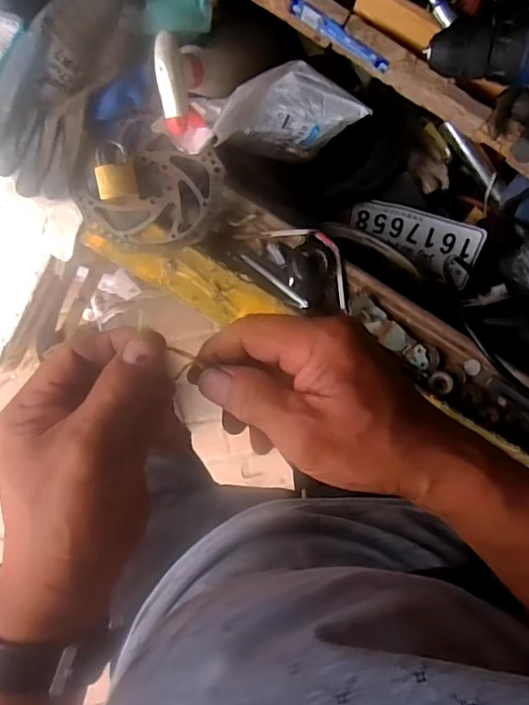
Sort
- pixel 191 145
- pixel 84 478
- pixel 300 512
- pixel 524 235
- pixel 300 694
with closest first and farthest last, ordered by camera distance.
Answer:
pixel 300 694, pixel 84 478, pixel 300 512, pixel 191 145, pixel 524 235

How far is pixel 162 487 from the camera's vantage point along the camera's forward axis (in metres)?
0.638

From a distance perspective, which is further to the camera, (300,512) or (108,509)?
(300,512)

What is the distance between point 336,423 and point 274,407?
0.032m

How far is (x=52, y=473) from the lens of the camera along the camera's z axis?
239mm

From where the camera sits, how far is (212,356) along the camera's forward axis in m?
0.281

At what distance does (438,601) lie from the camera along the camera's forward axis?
254 millimetres

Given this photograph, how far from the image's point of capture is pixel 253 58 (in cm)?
62.7

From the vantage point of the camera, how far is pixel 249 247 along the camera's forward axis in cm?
57.7

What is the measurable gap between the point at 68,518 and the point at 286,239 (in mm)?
408

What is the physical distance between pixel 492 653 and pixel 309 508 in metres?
0.153

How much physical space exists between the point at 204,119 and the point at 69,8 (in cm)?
14.9

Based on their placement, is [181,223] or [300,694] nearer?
[300,694]

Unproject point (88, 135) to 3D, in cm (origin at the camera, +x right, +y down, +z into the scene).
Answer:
(-17.3, -21.3, 52.2)

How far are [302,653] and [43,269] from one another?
27.15 inches

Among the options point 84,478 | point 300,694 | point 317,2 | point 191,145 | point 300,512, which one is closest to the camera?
point 300,694

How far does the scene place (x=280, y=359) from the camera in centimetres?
26.5

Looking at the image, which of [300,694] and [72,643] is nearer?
[300,694]

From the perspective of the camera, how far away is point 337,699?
0.617 ft

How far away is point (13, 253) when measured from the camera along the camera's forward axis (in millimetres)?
741

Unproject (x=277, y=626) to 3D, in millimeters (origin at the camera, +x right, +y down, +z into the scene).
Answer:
(5, 114, 221)

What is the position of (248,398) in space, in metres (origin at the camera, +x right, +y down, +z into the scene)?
(-0.008, 0.023, 0.265)

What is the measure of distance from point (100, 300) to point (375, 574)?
3.329 feet
